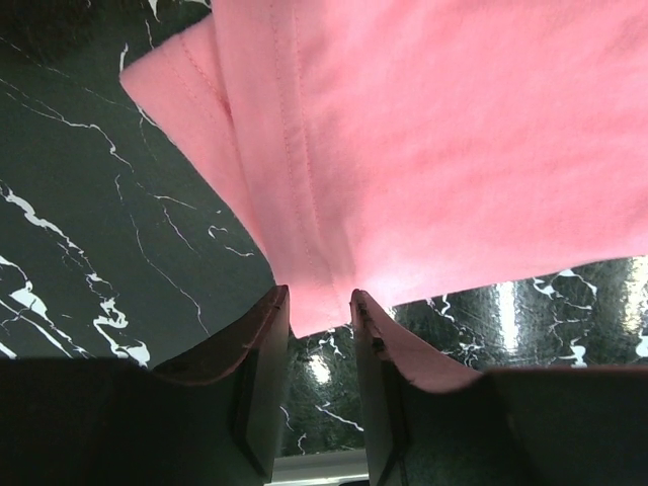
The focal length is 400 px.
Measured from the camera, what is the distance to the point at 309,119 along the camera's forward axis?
4.96 inches

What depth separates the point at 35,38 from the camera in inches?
5.01

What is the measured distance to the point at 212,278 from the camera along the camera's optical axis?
0.190m

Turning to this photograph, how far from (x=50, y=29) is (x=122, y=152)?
43 mm

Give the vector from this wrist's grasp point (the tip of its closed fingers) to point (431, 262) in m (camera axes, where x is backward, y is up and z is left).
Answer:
(-0.001, 0.013, -0.042)

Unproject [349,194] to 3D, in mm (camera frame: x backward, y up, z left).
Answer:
(-137, 18, -8)

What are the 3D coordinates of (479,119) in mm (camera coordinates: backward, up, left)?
(-127, 41, -50)

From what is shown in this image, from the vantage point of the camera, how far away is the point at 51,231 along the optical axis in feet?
0.577

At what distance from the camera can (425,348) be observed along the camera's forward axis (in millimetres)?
89

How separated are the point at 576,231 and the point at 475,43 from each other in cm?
7.5

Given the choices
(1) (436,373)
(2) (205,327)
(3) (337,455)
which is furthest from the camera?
(3) (337,455)

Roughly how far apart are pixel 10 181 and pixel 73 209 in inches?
0.99

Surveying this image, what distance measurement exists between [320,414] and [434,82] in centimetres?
21.9

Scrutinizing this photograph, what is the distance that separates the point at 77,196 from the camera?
0.539ft

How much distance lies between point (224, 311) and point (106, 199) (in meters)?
0.077

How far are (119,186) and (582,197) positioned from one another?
0.175 metres

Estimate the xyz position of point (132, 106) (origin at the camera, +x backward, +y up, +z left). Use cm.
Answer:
(-14.0, 5.0, 6.9)

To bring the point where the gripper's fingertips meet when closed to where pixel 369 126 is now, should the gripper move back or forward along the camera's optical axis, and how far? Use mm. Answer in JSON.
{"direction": "back", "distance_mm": 21}

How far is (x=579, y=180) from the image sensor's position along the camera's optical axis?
134 millimetres

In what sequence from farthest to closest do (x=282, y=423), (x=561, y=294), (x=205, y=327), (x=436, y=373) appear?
(x=282, y=423), (x=205, y=327), (x=561, y=294), (x=436, y=373)

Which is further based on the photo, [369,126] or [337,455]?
[337,455]

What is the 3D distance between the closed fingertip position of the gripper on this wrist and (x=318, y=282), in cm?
0.9

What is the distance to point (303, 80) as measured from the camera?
0.392ft

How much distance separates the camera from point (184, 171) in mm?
155

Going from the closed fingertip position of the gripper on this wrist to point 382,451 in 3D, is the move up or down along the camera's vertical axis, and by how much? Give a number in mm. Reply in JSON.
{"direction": "down", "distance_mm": 19}

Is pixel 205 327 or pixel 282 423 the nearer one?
pixel 205 327

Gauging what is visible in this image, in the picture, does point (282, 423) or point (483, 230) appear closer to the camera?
point (483, 230)
